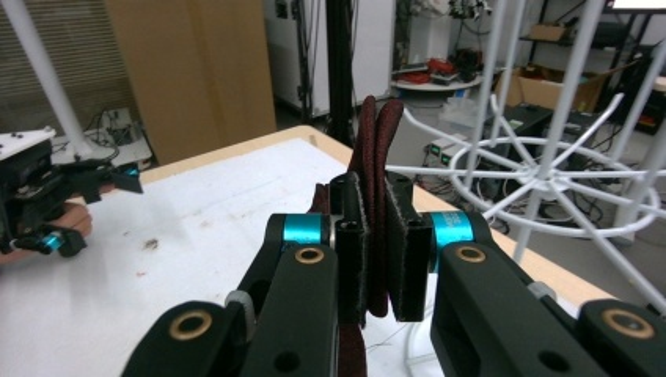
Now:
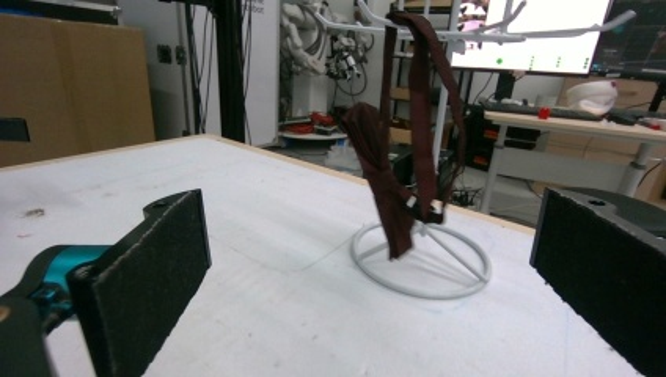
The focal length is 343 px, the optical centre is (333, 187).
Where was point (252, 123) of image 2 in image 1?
[364, 75]
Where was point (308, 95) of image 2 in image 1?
[427, 39]
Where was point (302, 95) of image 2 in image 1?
[420, 38]
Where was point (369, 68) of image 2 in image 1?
[503, 3]
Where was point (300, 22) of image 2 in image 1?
out of view
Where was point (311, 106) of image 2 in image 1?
[430, 51]
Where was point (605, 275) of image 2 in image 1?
on the gripper
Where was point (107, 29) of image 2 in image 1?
out of view
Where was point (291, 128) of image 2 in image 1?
[406, 77]
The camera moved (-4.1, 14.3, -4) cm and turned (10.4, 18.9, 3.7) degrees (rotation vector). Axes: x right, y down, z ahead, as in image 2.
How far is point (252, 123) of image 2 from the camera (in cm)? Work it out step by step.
Match in image 1: (364, 75)
Lens distortion: small
Corrected for the turn = (364, 75) rotated by (-10.4, -18.9, -3.7) degrees = (245, 141)
Parallax in y = 141 - 123 = 18 px
Pixels from centre = 141 - 187 = -46 px
Depth = (focal length × move down - pixels from centre × move ahead) / parallax = (343 × 14.3 - (-46) × (-4)) / 18 = (4904.9 - 184) / 18 = 4720.9 / 18 = 262.3 cm
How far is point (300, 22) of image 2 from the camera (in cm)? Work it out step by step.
Match in image 1: out of view, so can't triangulate
Estimated depth ≈ 285.6 cm
